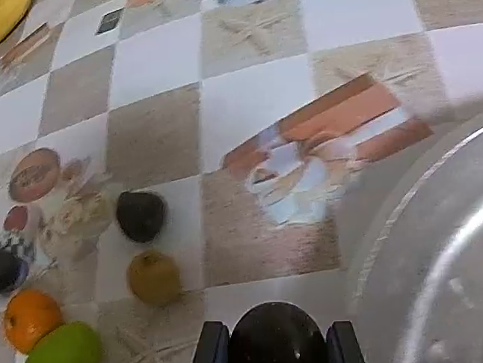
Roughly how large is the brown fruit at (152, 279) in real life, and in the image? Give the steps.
True span ≈ 2.7 cm
Edges: (147, 250), (158, 306)
Span in pixels = √((158 − 147)² + (306 − 250)²) = 57 px
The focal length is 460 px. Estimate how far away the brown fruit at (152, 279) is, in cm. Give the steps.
Depth = focal length × true span ÷ span in pixels = 460 × 2.7 ÷ 57 = 21.8 cm
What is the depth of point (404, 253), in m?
0.17
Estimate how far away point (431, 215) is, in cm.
17.6
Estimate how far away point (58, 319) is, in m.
0.23
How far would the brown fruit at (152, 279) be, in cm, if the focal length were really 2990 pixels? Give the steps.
Depth = focal length × true span ÷ span in pixels = 2990 × 2.7 ÷ 57 = 141.6 cm
